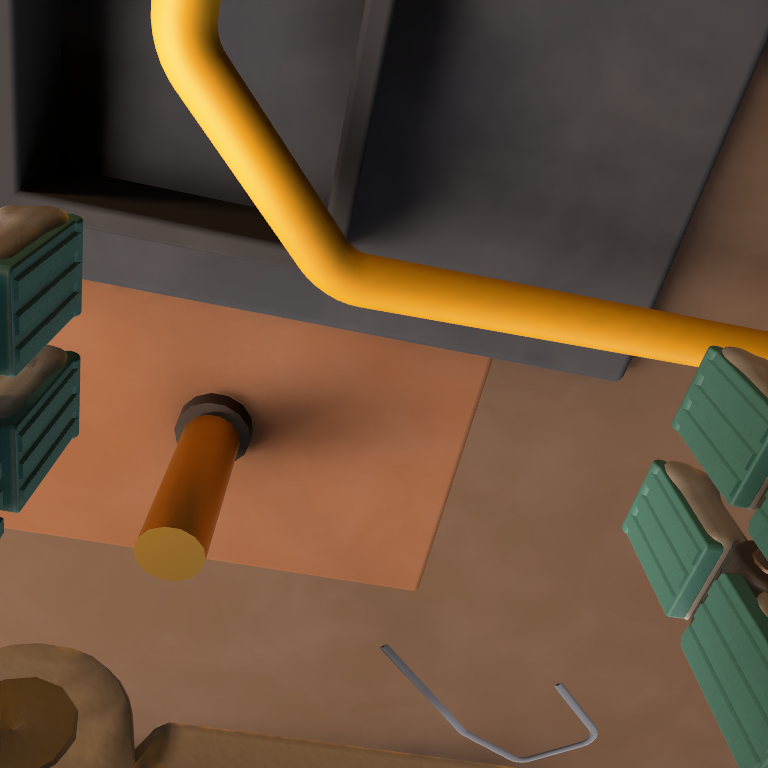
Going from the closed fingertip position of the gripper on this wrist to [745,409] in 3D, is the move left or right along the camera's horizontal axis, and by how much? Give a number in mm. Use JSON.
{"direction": "right", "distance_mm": 63}

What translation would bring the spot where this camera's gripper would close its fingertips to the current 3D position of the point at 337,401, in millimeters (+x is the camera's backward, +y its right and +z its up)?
(-161, -20, -7)

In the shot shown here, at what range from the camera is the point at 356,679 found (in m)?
0.397

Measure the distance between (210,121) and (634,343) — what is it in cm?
13.8

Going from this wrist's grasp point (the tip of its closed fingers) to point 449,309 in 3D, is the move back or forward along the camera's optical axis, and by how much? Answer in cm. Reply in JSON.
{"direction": "forward", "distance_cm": 6.2}

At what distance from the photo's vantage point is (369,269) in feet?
0.670

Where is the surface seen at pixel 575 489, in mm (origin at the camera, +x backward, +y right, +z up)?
(-335, 88, -49)

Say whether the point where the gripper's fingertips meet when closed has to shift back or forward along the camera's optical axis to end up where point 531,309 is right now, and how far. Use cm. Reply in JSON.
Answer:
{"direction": "forward", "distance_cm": 6.6}

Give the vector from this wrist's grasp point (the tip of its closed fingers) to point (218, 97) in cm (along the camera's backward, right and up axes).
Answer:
(-3.0, -4.1, 7.1)

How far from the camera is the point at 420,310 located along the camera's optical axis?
211mm

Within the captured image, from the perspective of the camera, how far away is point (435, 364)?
30.2cm

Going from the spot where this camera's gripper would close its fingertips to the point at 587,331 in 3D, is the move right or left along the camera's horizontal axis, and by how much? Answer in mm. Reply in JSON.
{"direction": "right", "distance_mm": 61}

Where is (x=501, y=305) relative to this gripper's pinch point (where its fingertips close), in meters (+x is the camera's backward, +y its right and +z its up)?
(-0.064, 0.034, 0.024)

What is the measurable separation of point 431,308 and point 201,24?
9.3 centimetres

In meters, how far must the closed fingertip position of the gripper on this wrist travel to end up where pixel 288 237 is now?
0.068

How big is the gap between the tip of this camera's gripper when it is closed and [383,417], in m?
0.166

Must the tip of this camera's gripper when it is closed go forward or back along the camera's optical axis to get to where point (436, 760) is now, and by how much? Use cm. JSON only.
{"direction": "back", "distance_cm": 9.3}

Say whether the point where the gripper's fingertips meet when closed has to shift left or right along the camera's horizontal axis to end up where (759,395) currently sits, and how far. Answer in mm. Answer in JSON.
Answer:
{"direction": "right", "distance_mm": 65}

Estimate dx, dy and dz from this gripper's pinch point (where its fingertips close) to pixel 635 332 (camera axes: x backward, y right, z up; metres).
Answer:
(-0.074, 0.077, 0.017)
